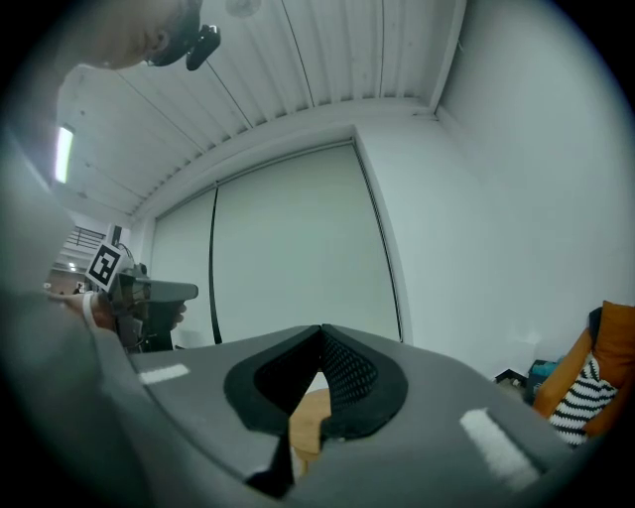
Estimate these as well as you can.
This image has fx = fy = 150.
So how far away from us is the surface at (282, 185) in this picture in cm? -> 142 cm
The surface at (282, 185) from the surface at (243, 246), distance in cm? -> 73 cm
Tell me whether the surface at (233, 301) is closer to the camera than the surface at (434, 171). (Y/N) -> N
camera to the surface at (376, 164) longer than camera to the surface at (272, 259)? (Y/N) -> N
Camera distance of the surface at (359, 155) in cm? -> 128 cm
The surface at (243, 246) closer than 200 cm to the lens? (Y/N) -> Y
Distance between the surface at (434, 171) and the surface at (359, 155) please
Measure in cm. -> 69 cm
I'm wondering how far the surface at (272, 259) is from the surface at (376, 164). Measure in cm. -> 117 cm
